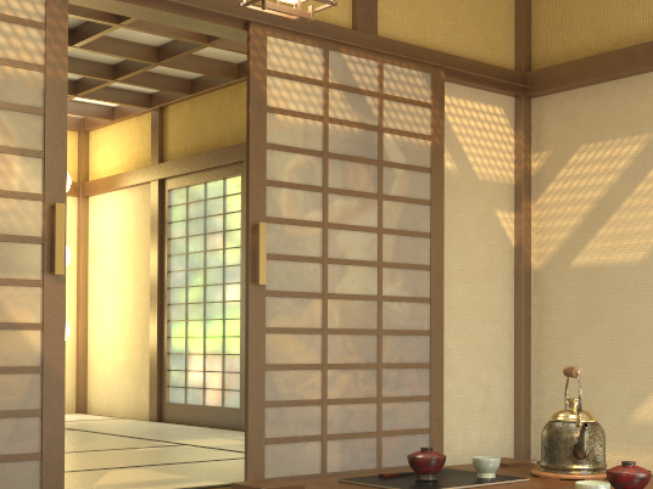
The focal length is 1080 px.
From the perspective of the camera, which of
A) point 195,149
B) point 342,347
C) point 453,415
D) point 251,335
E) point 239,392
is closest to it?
point 251,335

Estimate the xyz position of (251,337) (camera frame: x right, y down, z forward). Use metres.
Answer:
(-0.36, 0.45, 5.19)

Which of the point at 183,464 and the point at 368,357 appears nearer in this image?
the point at 368,357

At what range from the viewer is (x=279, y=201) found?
17.6ft

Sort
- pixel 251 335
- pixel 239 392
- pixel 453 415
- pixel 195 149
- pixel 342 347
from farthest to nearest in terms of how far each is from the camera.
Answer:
pixel 195 149, pixel 239 392, pixel 453 415, pixel 342 347, pixel 251 335

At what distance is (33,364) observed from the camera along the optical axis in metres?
4.51

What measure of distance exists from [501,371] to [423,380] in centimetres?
75

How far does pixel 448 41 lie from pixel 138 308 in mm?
5029

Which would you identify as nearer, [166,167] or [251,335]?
[251,335]

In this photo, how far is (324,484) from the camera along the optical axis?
8.78ft

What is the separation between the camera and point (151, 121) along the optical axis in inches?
402

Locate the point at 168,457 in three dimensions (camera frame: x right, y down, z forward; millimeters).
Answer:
(-970, 1313, 6590)

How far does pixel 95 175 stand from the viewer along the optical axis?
1115 centimetres

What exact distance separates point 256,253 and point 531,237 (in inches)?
81.9

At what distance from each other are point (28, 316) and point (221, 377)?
15.6 ft

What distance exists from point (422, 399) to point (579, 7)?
8.18ft

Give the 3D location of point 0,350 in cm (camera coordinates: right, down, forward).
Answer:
(-133, 44, 443)

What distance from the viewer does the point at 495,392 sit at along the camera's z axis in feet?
21.0

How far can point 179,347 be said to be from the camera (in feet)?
31.9

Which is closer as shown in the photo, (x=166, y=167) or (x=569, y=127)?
(x=569, y=127)

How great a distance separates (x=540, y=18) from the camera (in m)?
6.65

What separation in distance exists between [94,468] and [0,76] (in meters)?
2.43

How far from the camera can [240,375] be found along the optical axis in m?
8.91
